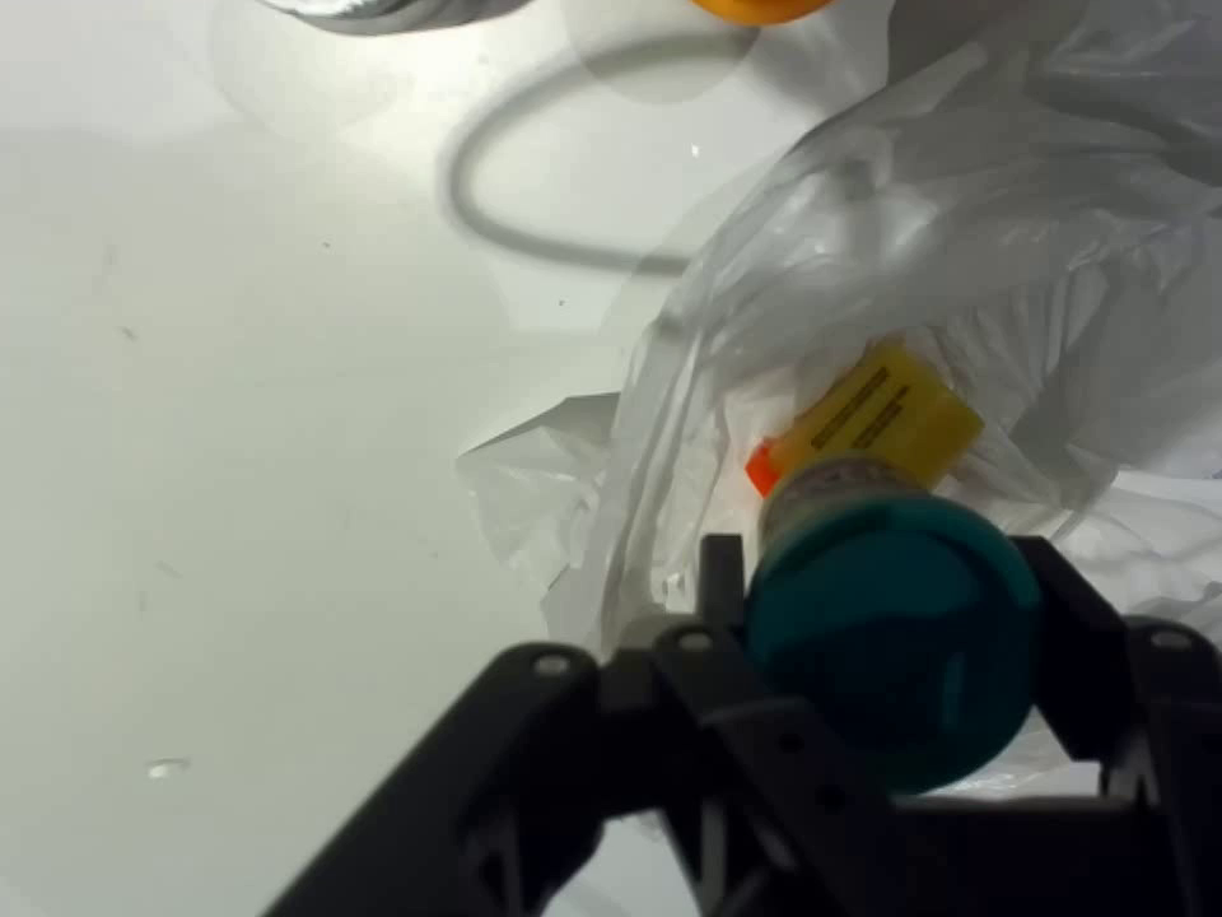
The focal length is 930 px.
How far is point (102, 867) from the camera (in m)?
0.37
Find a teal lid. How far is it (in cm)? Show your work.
Pixel: (891, 594)
Edges: (799, 531), (1020, 726)
Apparent size = sqrt((1020 - 799)**2 + (726 - 531)**2) = 295 px
Physical size ~ 4.6 cm
Depth = focal length * physical size / apparent size = 930 * 4.6 / 295 = 14.5 cm
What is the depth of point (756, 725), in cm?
9.9
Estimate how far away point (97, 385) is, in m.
0.28
